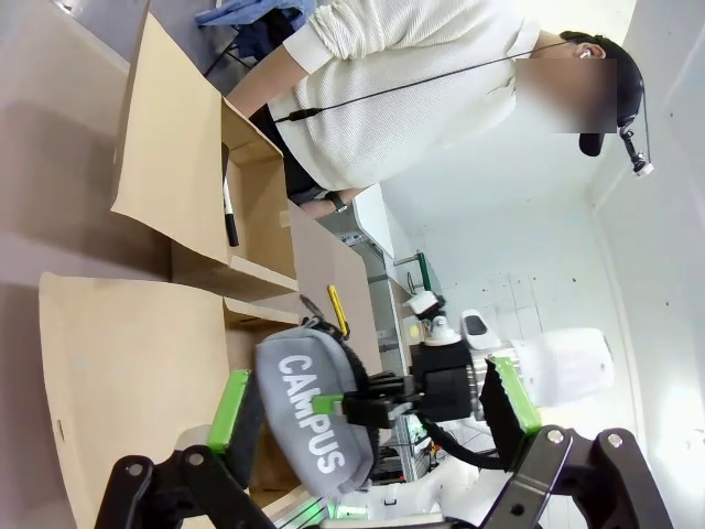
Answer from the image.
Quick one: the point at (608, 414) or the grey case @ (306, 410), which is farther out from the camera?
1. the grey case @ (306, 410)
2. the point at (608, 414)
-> 2
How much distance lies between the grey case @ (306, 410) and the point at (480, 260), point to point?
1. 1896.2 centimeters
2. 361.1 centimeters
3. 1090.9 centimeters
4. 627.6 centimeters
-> 2
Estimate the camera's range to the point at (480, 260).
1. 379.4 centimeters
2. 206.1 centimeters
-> 1
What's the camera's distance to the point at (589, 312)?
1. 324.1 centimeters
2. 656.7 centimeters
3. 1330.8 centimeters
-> 1
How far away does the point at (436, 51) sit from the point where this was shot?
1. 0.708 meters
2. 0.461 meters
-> 1
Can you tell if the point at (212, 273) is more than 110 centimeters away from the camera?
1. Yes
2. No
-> 2
